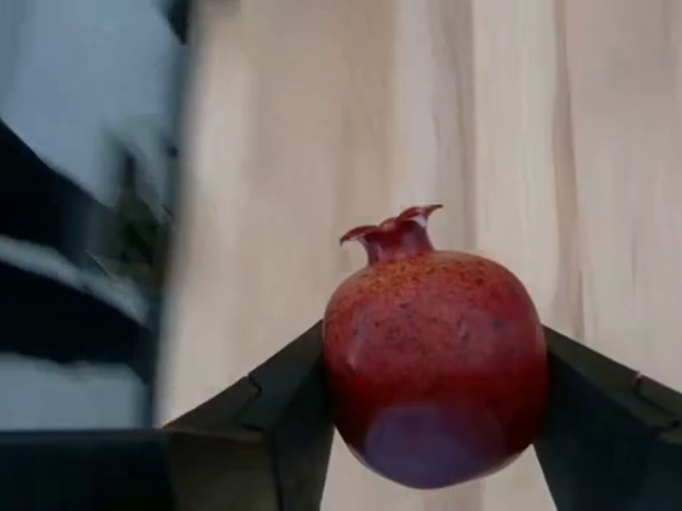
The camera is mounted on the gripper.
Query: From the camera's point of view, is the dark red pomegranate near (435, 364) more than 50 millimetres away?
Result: yes
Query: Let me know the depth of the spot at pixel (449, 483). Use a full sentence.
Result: The estimated depth of the spot at pixel (449, 483) from the camera is 82 millimetres.
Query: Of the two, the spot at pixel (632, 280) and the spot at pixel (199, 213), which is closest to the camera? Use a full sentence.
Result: The spot at pixel (632, 280) and the spot at pixel (199, 213) differ in depth, and the closer of them is the spot at pixel (632, 280).
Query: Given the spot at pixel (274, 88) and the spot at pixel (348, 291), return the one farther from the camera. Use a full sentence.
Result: Looking at the spot at pixel (274, 88) and the spot at pixel (348, 291), the one further back is the spot at pixel (274, 88).
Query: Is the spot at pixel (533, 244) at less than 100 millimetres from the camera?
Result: no
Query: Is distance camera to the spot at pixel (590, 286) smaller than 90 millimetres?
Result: no
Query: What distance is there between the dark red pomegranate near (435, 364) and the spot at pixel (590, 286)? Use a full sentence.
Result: From the dark red pomegranate near (435, 364) to the spot at pixel (590, 286) it is 155 millimetres.
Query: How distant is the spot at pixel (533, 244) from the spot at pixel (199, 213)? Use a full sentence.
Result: The direct distance between the spot at pixel (199, 213) and the spot at pixel (533, 244) works out to 196 millimetres.
